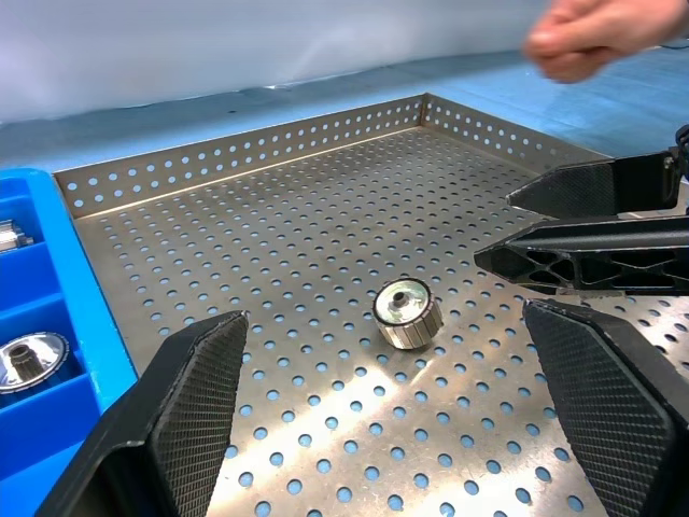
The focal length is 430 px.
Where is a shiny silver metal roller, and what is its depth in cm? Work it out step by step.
Position in the image: (407, 312)
Edge pixels: (392, 282), (423, 345)
Apparent size = sqrt((423 - 392)^2 + (345 - 282)^2) = 70 px
Physical size ≈ 4.3 cm
Depth = focal length * physical size / apparent size = 430 * 4.3 / 70 = 26.4 cm
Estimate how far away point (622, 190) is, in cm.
21.1
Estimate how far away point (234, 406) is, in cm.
9.1
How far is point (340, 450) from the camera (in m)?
0.208
